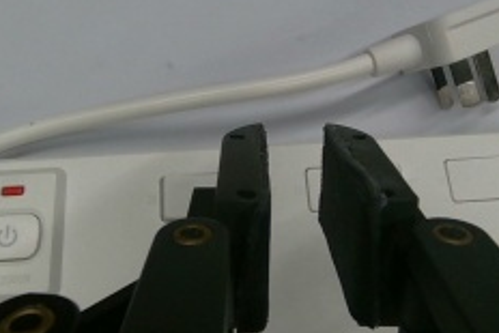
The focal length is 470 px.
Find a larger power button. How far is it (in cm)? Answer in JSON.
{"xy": [7, 239], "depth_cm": 13.3}
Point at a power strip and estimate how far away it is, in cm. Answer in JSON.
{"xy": [59, 222], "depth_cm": 13.6}
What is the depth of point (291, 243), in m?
0.136
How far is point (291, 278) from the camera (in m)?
0.133
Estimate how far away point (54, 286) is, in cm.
13.1
